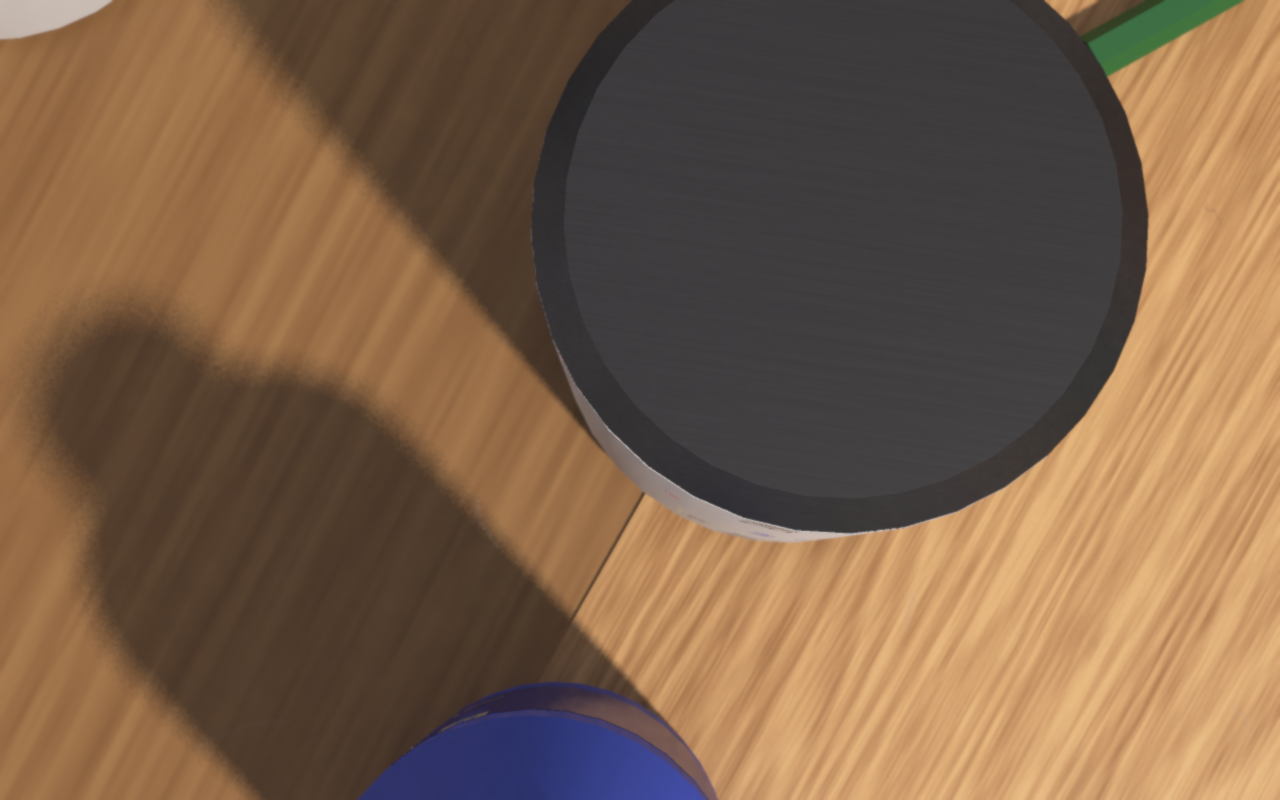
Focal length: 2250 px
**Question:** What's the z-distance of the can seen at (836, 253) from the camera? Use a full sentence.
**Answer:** Seen from the camera, the can seen at (836, 253) lies at a depth of 26.5 centimeters.

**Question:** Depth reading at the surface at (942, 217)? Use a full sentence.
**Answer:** The surface at (942, 217) lies at roughly 26.5 centimeters from the camera.

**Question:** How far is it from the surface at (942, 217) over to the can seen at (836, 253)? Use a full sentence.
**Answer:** The direct distance between the surface at (942, 217) and the can seen at (836, 253) works out to 1.3 centimeters.

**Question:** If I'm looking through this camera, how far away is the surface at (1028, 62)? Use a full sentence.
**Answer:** The scene depth at the surface at (1028, 62) is 26.7 centimeters.

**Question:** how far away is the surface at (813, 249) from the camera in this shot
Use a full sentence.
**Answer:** The distance between the camera and the surface at (813, 249) comes out to 26.5 centimeters.

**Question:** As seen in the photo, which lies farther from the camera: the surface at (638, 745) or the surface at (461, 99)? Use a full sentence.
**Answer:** For the surface at (638, 745) versus the surface at (461, 99), the deeper object is the surface at (461, 99).

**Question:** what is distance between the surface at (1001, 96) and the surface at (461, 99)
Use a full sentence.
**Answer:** distance from the surface at (1001, 96) to the surface at (461, 99) is roughly 13.5 centimeters

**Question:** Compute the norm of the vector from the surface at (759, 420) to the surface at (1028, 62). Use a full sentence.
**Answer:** The distance of the surface at (759, 420) from the surface at (1028, 62) is about 5.3 centimeters.

